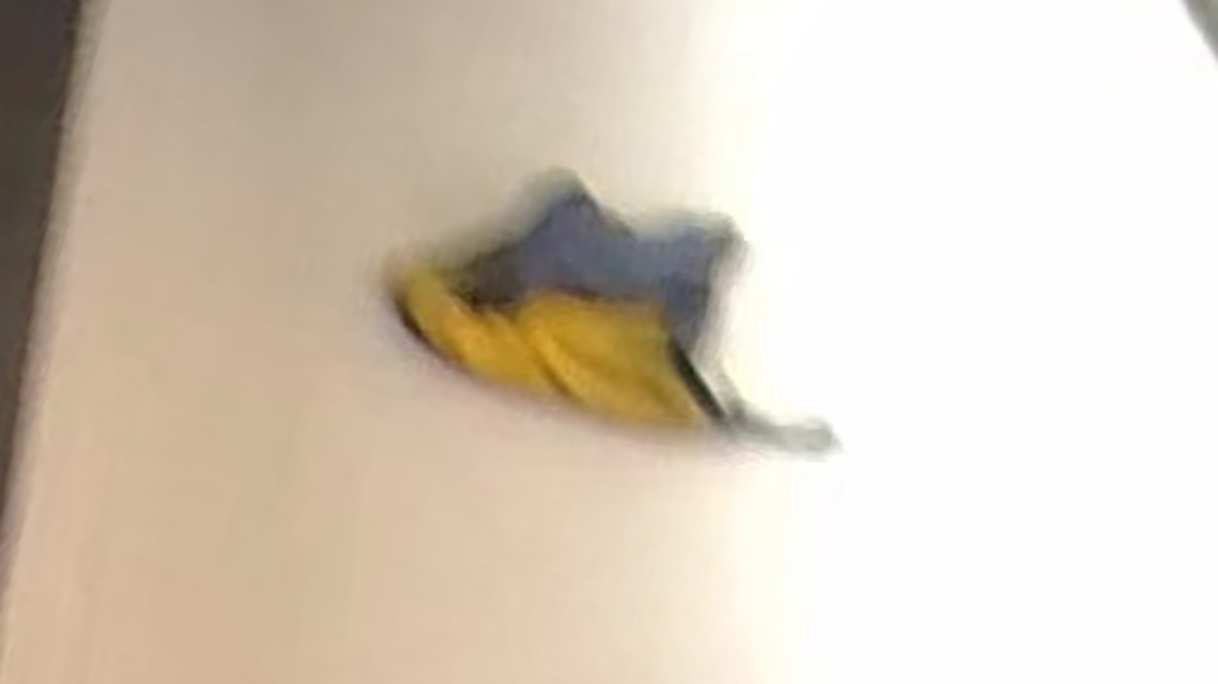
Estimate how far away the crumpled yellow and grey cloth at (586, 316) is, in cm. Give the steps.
Opposite edges: (392, 307), (830, 428)
True size ≈ 19.9 cm
Size in pixels = sqrt((830 - 392)^2 + (428 - 307)^2) = 454 px
Focal length ≈ 1720 px
Distance = focal length * true size / size in pixels = 1720 * 19.9 / 454 = 75.4 cm
